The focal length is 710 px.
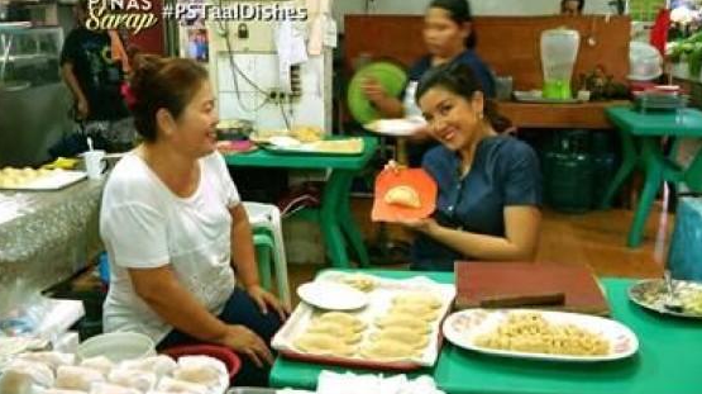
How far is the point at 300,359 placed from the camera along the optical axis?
1.38 metres

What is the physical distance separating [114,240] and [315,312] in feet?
1.98

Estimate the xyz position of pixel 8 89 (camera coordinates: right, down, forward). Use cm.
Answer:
(-257, -81, 537)

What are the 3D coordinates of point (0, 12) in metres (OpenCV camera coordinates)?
(-2.68, -1.41, 5.47)

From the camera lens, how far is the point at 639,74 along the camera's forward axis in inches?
230

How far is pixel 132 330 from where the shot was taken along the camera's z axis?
197cm

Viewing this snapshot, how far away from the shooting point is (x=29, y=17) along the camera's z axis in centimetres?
580

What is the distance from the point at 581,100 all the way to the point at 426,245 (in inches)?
142

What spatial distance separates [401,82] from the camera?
4.06 metres

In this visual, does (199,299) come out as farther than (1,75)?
No

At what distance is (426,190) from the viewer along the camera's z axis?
6.91 feet

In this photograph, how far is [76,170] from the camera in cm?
308

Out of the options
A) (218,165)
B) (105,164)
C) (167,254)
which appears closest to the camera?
(167,254)

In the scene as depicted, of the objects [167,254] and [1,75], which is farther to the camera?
[1,75]

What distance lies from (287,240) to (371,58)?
1861mm

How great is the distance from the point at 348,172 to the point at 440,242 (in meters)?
1.64

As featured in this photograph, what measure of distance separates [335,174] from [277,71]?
0.78 meters

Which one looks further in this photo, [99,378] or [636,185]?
[636,185]

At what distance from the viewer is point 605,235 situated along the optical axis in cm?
484

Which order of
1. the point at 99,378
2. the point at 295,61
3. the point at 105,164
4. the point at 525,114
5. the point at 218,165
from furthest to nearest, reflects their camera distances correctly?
the point at 525,114 → the point at 295,61 → the point at 105,164 → the point at 218,165 → the point at 99,378

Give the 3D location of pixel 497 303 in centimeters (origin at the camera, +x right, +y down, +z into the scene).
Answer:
(33, 24, 157)

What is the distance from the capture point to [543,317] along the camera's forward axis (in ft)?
4.98

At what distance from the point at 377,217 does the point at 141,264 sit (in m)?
0.64
